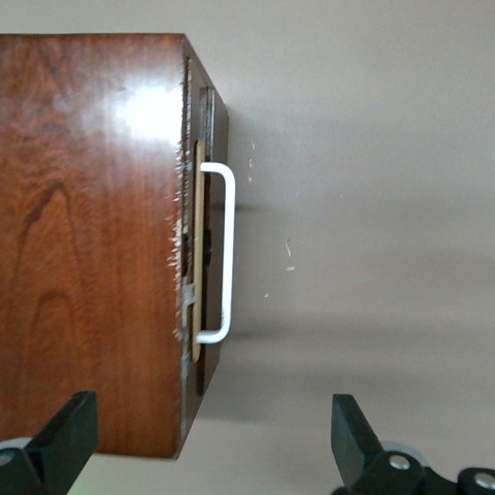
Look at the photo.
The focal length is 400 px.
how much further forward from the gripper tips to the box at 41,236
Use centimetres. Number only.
16.5

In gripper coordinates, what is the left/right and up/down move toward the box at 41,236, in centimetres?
15.1 left; 6.0 up

